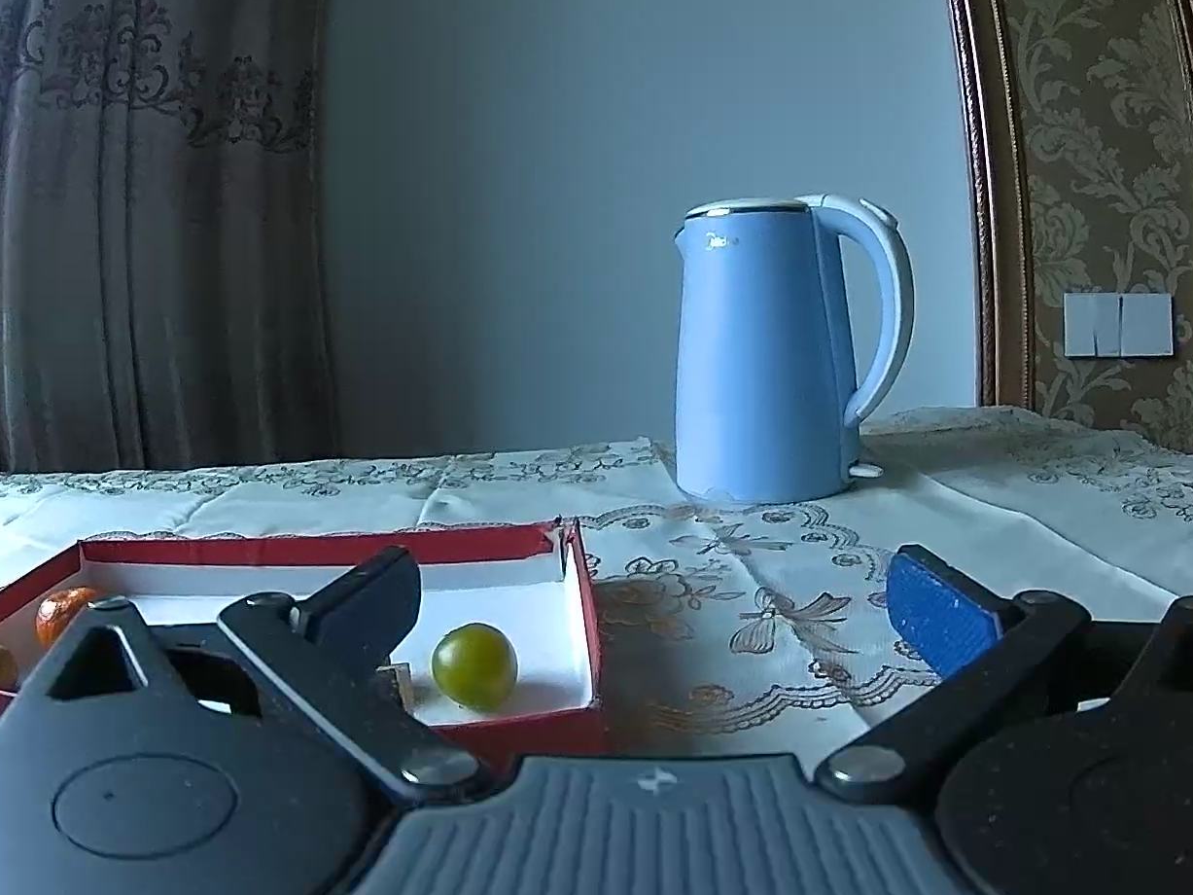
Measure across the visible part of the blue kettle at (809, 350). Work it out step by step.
True size ≈ 17.6 cm
Endpoints: (679, 349), (906, 351)
Apparent size = sqrt((906 - 679)^2 + (351 - 349)^2) = 227 px
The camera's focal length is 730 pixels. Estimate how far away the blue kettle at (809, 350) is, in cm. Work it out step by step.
Depth = focal length * true size / apparent size = 730 * 17.6 / 227 = 56.6 cm
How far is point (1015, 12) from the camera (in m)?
0.855
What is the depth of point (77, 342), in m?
0.798
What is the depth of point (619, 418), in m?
1.264
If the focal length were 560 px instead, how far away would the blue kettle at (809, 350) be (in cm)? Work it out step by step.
Depth = focal length * true size / apparent size = 560 * 17.6 / 227 = 43.4 cm
